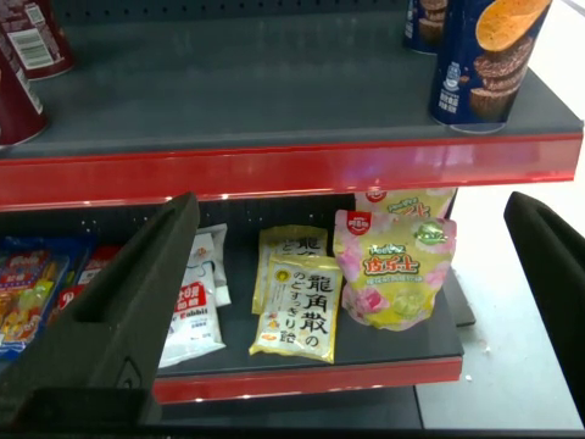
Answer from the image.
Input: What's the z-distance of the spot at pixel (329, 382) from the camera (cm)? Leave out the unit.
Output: 65.0
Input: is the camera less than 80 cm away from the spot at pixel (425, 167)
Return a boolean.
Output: true
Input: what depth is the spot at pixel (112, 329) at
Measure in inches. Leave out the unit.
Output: 3.1
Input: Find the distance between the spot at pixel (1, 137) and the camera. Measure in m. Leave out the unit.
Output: 0.320
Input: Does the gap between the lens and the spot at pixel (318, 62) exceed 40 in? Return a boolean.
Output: false
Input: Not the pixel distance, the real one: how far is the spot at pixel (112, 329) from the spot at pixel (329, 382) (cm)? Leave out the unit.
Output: 62.9
